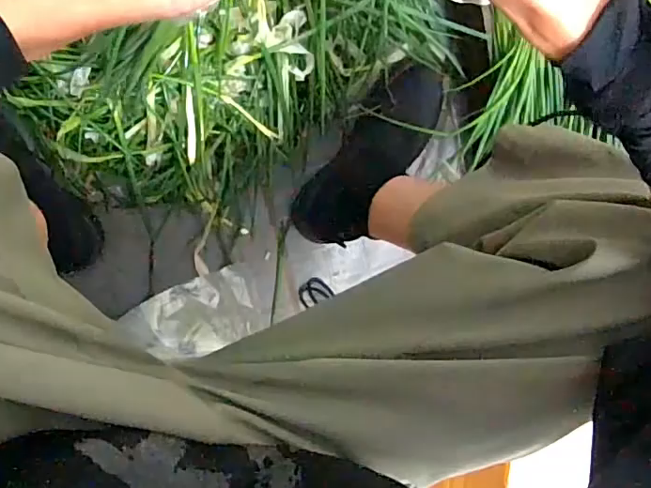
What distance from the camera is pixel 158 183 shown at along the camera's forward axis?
0.698m

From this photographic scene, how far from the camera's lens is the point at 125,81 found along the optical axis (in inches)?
23.60

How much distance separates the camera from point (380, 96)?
744mm

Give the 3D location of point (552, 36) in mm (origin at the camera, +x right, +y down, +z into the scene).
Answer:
(109, -89, 236)

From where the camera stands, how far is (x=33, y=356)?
1.073 ft

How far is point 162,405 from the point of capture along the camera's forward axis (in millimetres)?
388

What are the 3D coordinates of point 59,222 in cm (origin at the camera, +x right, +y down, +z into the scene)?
(-35.0, -2.7, 70.3)

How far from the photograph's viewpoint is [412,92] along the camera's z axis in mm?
768

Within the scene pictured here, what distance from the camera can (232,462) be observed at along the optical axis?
0.390 meters

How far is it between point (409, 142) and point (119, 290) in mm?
460

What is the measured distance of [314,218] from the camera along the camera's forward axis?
808 millimetres

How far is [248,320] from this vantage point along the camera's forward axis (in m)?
0.642

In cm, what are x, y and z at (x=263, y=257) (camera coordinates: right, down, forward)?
(-8.6, 1.8, 79.8)
